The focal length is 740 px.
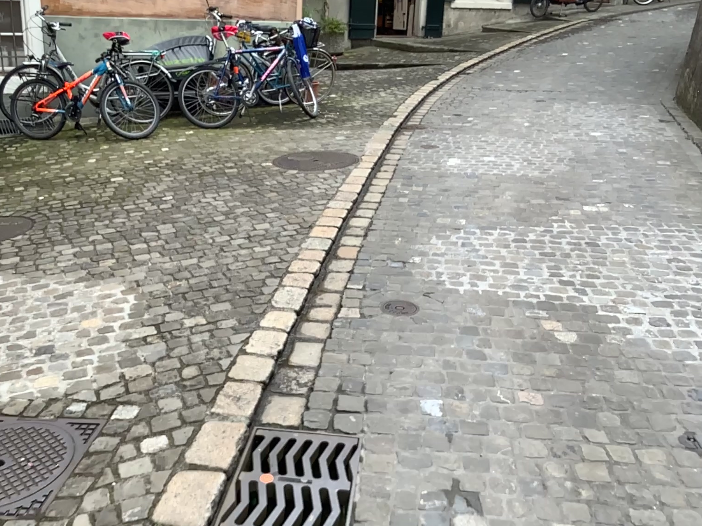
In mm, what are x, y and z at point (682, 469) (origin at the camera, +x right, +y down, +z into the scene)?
(1047, 655, 2423)

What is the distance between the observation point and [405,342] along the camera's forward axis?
315 centimetres

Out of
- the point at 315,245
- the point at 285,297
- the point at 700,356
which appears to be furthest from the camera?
the point at 315,245

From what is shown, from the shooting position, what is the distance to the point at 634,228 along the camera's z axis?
178 inches

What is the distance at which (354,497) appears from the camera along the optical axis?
7.38ft

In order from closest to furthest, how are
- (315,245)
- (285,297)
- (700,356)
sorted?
(700,356)
(285,297)
(315,245)

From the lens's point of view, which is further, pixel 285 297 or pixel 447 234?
pixel 447 234

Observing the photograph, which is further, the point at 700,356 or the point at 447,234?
the point at 447,234

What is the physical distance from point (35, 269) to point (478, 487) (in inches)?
105

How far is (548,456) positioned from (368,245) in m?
1.96

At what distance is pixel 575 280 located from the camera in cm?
379

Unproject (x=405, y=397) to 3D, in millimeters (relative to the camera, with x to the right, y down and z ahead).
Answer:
(201, 495, 2759)

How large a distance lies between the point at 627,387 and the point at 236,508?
155 centimetres

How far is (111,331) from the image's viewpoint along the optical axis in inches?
124

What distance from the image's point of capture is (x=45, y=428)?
2510 millimetres

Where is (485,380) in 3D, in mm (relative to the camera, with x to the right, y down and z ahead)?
(513, 448, 2882)

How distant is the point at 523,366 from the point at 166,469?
145 cm

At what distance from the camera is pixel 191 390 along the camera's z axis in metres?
2.69

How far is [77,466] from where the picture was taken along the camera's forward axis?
90.8 inches

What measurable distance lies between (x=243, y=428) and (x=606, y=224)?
9.51ft

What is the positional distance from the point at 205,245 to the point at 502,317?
1.71m

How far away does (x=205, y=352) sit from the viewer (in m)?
2.95
